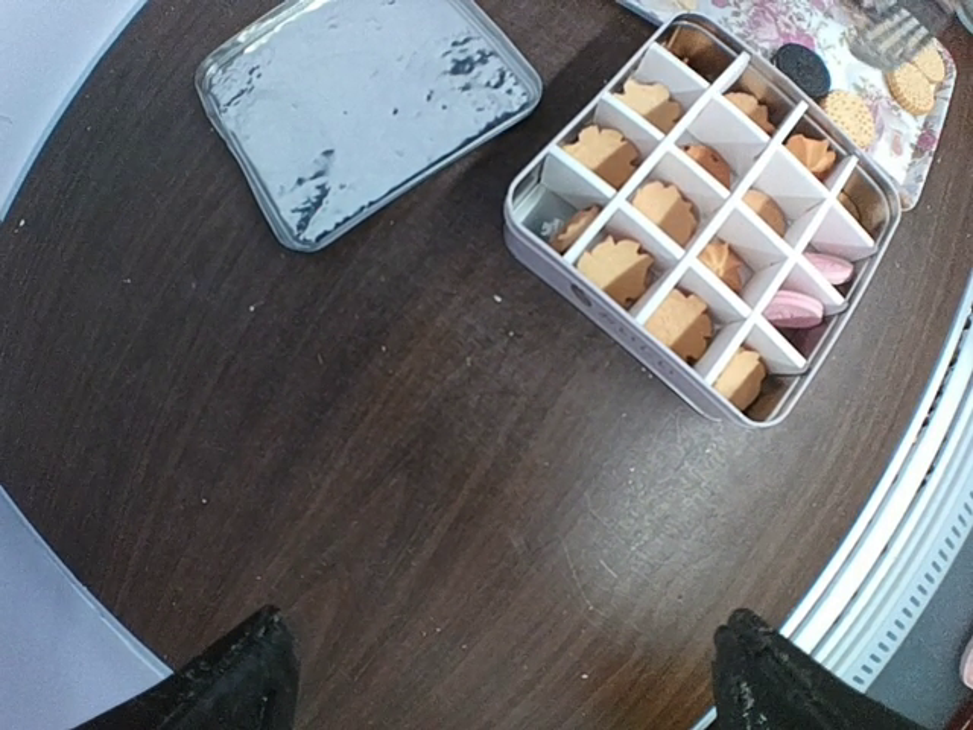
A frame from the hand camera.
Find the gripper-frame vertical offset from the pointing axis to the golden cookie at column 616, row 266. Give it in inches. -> up by 1.3
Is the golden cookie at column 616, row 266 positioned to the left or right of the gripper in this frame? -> right
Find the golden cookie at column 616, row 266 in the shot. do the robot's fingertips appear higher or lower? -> lower
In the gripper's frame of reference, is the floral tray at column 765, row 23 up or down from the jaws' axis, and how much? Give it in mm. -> up by 212
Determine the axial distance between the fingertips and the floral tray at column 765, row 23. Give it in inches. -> 12.0
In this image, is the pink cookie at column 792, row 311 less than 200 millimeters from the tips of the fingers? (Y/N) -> N
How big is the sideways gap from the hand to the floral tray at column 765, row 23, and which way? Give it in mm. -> right by 192
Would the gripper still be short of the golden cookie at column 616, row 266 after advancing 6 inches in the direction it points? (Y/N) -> Y
